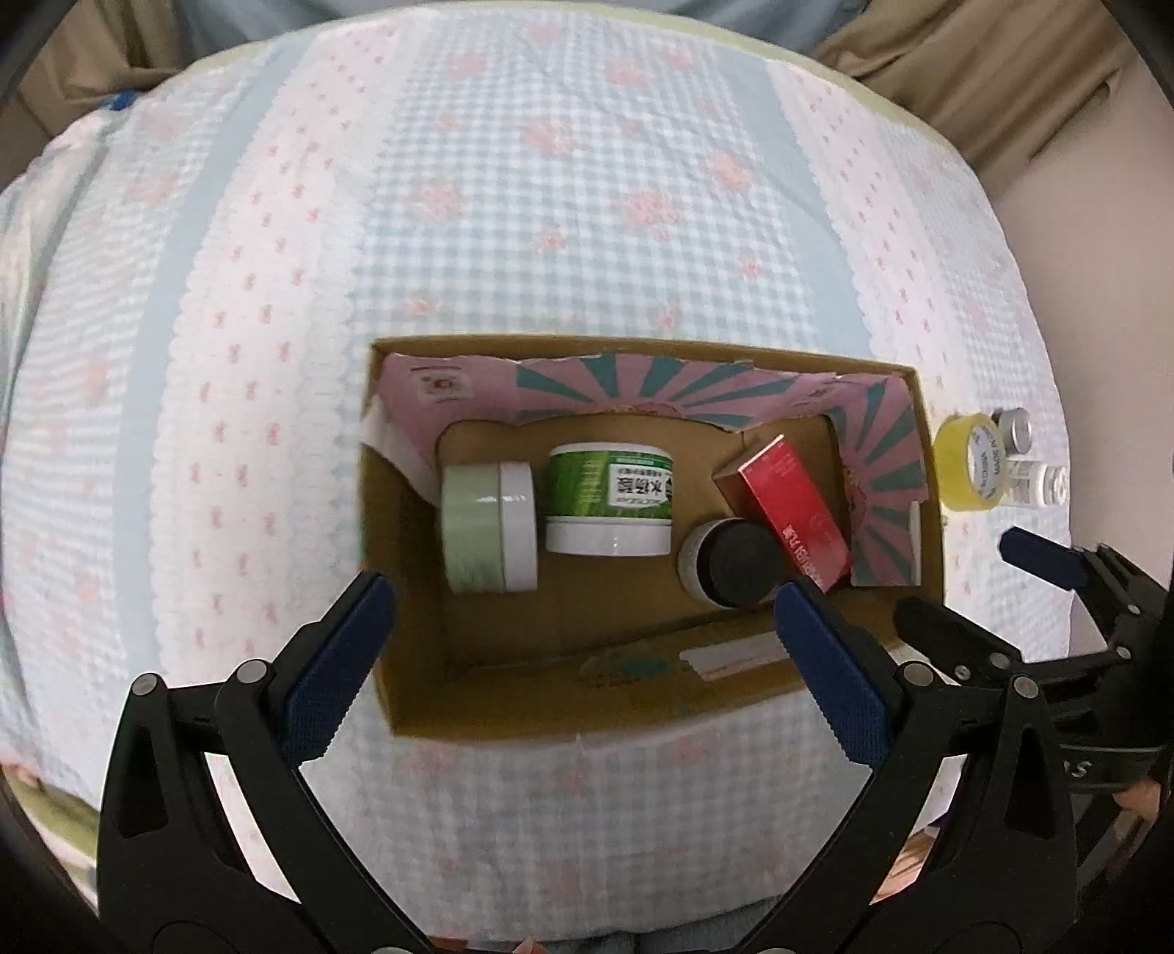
Q1. What are the camera-frame x, y, z coordinates of the black round lid, in cm? The axes are x forward, y left, z up.
A1. (24.3, -8.9, -5.7)

Q2. How many cm is the green label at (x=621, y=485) from the camera along each axis? The axes are x forward, y left, z up; give signed x, y, z.
A2. (21.9, -1.8, -1.1)

